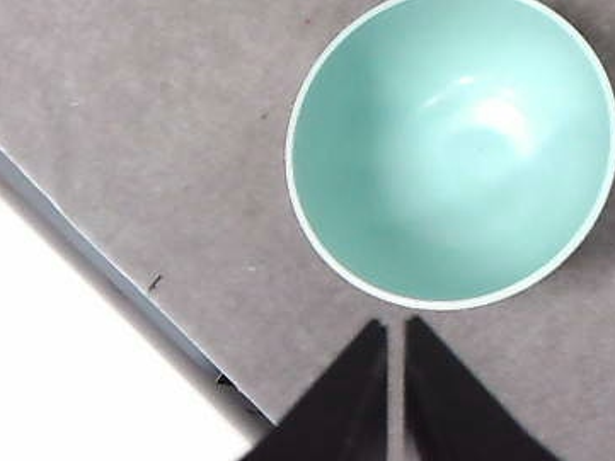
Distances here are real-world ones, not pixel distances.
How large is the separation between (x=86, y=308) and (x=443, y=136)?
188 millimetres

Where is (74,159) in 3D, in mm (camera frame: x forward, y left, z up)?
(405, 118, 37)

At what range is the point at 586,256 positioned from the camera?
0.974 ft

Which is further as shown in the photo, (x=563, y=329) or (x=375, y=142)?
(x=375, y=142)

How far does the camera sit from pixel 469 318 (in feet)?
1.026

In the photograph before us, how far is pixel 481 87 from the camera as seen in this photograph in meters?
0.316

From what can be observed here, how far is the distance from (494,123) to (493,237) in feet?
0.161

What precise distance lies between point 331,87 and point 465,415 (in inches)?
8.77

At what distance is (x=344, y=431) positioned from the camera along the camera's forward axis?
89mm

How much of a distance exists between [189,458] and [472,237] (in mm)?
154

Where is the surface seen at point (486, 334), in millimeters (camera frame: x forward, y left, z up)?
(309, -72, -42)

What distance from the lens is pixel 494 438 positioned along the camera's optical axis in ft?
0.278

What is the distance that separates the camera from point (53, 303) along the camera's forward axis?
0.392 meters

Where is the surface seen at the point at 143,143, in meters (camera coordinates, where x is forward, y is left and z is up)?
(0.389, 0.080, 0.043)

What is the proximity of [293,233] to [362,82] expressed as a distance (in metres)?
0.079

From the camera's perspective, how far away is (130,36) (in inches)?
15.94

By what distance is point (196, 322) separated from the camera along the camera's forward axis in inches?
14.17

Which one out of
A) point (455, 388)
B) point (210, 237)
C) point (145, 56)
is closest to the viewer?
point (455, 388)

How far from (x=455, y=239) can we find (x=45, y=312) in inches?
8.05

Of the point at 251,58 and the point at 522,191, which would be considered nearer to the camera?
the point at 522,191

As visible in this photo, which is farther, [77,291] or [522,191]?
[77,291]

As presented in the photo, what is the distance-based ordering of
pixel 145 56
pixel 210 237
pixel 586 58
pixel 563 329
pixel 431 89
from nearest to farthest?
1. pixel 586 58
2. pixel 563 329
3. pixel 431 89
4. pixel 210 237
5. pixel 145 56

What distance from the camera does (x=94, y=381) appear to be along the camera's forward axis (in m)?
0.374
